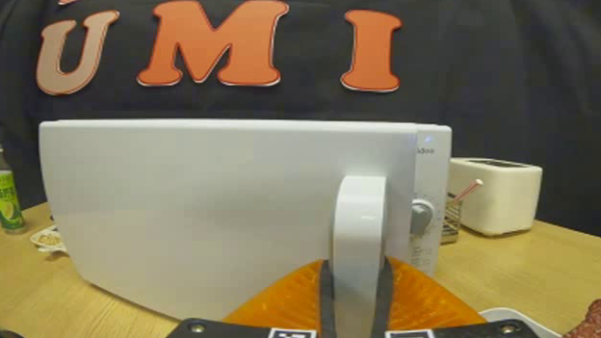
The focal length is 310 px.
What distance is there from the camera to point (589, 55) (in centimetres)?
57.6

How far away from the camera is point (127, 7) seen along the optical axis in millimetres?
678

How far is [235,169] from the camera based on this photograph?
161 mm

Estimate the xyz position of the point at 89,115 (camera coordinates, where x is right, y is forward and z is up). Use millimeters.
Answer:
(-631, 739, 161)

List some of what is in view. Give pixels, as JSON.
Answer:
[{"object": "small dish", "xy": [47, 239]}, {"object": "green bottle", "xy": [4, 194]}, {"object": "meat", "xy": [596, 333]}]

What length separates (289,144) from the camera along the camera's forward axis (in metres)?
0.151

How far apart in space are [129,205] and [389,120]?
2.021 ft

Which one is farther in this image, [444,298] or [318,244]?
[318,244]

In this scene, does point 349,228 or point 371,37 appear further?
point 371,37

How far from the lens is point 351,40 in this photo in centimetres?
69.3

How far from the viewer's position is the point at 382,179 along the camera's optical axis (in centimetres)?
14.1

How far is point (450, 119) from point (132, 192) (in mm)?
688

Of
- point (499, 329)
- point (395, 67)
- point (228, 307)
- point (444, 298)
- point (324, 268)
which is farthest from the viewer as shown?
point (395, 67)

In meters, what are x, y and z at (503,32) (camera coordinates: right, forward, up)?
(0.549, 0.633, 0.427)

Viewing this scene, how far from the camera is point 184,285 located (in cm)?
19.6

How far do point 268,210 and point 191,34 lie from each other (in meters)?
0.745

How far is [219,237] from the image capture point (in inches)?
6.91

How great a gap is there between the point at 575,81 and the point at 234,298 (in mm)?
1007
